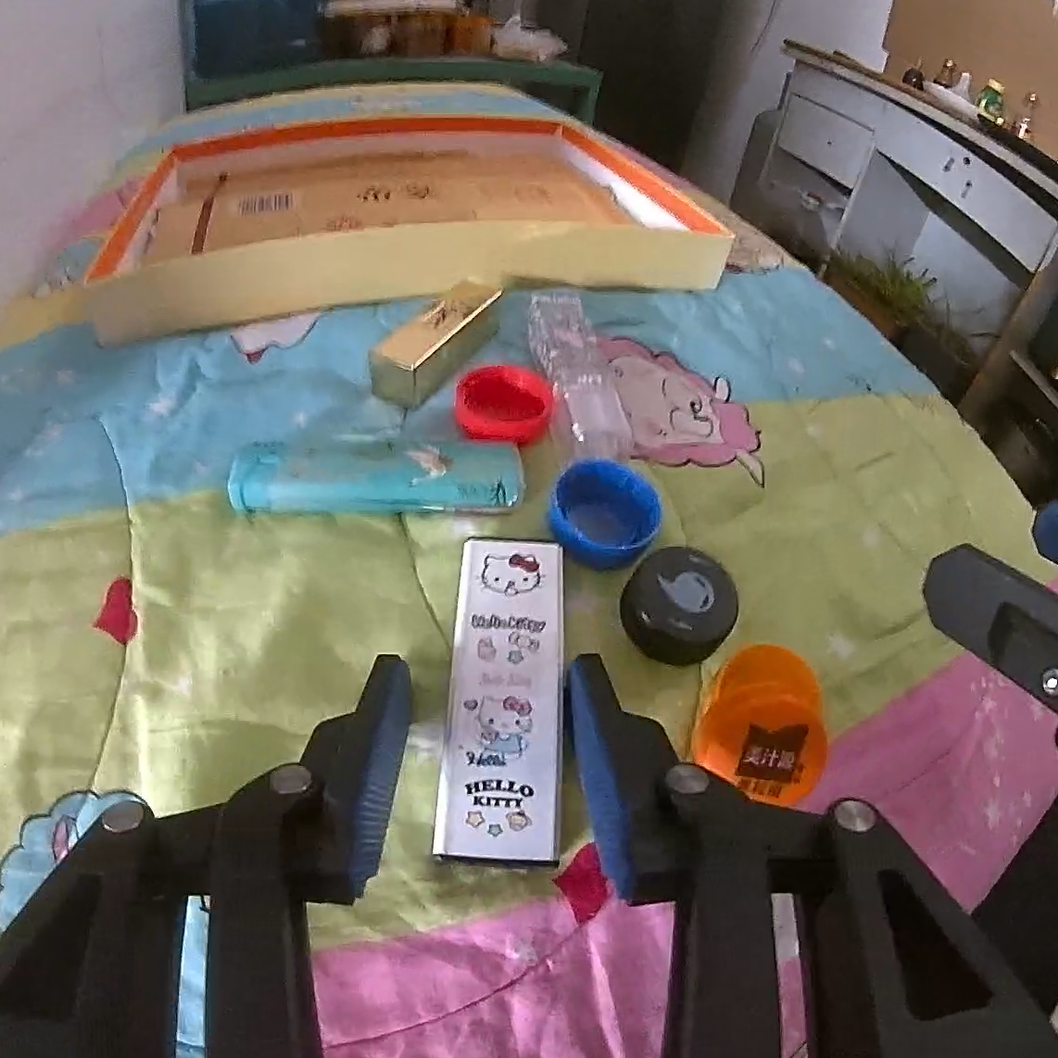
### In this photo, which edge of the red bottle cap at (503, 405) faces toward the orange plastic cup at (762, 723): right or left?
right

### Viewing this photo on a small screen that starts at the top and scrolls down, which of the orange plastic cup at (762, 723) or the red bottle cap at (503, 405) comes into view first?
the red bottle cap

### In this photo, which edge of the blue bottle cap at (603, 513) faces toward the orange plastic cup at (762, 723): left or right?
right

